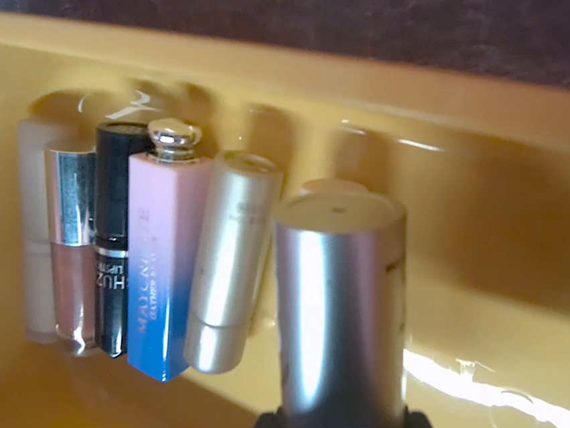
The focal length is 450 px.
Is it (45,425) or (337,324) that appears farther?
(45,425)

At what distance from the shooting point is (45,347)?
211 millimetres

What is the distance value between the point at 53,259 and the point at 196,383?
0.069m

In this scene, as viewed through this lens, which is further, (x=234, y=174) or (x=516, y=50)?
(x=234, y=174)

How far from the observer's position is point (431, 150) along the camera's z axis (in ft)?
0.368

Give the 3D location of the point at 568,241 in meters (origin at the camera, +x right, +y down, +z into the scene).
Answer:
(0.068, 0.006, 0.100)

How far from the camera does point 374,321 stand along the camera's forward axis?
0.239ft

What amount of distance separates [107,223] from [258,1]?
84mm

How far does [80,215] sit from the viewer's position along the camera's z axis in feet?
0.550

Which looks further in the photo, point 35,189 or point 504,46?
point 35,189

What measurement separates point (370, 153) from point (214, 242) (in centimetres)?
5.1

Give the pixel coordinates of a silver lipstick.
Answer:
[343,320]

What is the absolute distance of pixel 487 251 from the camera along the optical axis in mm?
111

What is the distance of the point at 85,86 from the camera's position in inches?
6.83

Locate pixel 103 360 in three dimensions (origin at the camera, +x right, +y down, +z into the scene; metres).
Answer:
(-0.076, 0.058, 0.209)

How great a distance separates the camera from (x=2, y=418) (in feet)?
0.643

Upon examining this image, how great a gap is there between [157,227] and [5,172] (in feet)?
0.253

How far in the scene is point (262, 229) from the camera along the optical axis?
134mm
